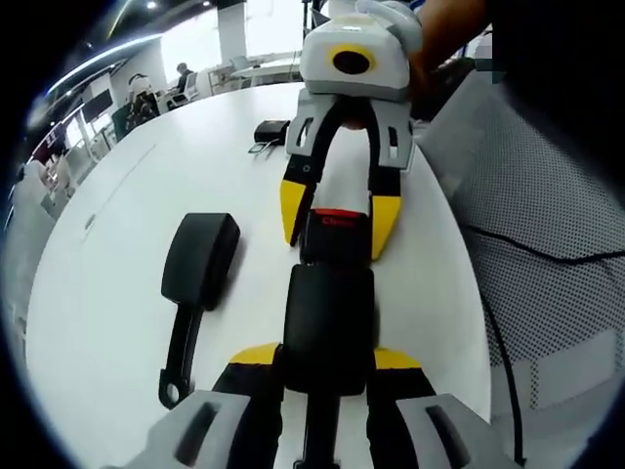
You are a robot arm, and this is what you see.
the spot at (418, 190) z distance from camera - 209 mm.
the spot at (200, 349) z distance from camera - 115 mm.
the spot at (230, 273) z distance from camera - 149 mm.
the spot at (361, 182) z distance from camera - 209 mm.
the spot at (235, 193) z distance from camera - 198 mm.
